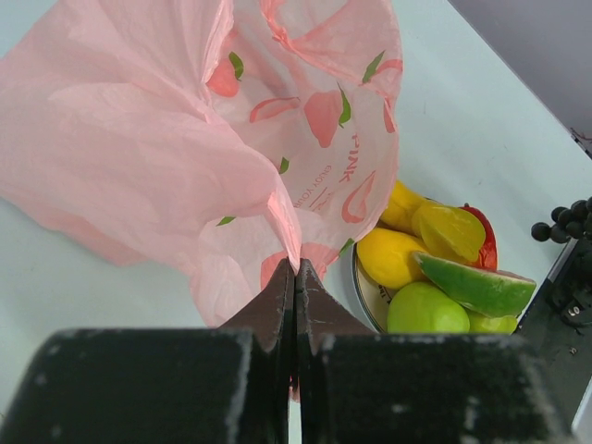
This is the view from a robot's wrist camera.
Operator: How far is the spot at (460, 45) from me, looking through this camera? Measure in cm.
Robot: 63.5 cm
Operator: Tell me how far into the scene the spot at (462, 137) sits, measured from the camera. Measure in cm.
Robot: 55.7 cm
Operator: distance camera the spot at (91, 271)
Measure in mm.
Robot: 330 mm
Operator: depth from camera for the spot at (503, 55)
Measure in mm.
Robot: 720 mm
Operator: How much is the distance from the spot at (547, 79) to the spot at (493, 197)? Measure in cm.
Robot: 34.9 cm
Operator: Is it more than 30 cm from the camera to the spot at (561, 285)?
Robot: yes
